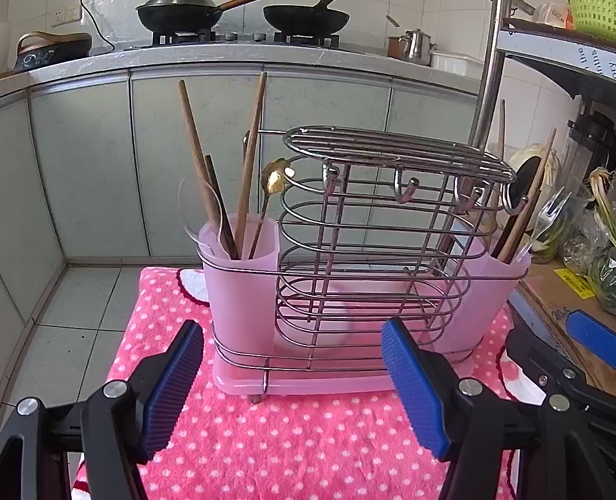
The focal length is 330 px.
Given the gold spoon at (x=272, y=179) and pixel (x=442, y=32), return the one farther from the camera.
Pixel (x=442, y=32).
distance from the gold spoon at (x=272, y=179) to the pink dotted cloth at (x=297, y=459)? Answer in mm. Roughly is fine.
238 mm.
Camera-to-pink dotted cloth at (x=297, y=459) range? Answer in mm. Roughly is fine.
246 mm.
